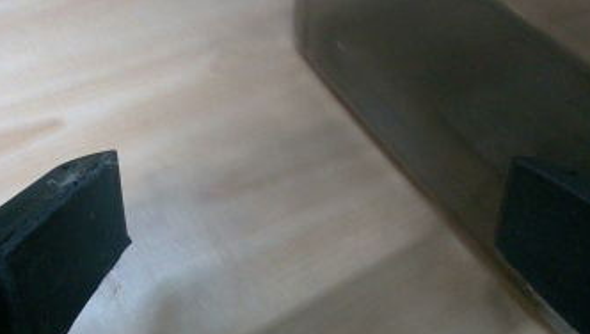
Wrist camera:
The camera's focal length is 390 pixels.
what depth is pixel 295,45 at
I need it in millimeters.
180 mm
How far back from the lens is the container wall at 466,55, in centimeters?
10.0 cm
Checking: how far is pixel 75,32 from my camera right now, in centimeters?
16.8 cm
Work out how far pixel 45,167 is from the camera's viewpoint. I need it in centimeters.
13.2 cm
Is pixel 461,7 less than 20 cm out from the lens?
Yes
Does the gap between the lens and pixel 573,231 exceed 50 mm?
Yes
